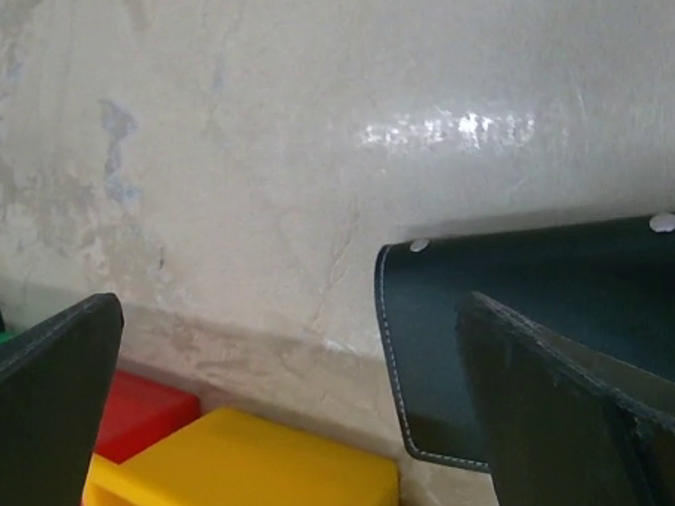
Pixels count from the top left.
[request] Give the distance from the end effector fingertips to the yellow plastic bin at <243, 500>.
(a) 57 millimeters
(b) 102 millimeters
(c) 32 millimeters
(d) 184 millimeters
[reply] (b) 102 millimeters
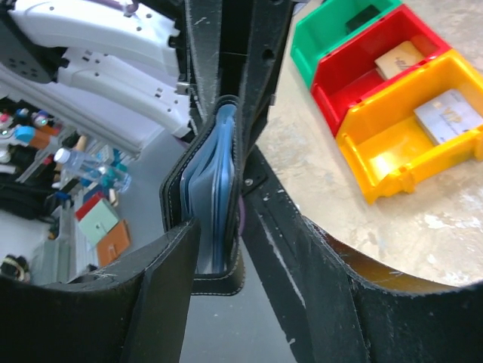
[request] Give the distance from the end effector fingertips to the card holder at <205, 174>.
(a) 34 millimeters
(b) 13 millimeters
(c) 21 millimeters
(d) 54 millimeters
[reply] (a) 34 millimeters
